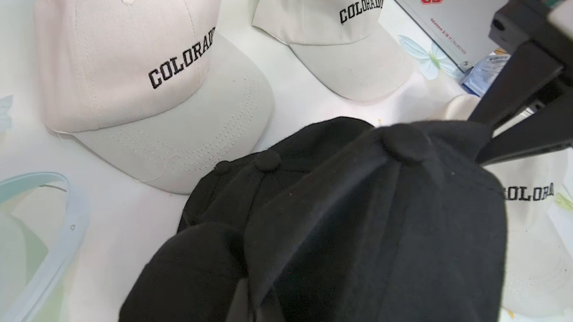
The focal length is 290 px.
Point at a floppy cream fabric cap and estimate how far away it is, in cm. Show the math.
Location: (152, 89)
Endpoints: (43, 93), (214, 33)
Size in the image = sqrt((214 - 43)**2 + (93 - 33)**2) = 181 px
Actual size ~ 14.4 cm
Depth = focal length * actual size / size in the image = 290 * 14.4 / 181 = 23.1 cm
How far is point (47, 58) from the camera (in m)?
0.216
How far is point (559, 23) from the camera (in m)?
0.142
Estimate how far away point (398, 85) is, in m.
0.385
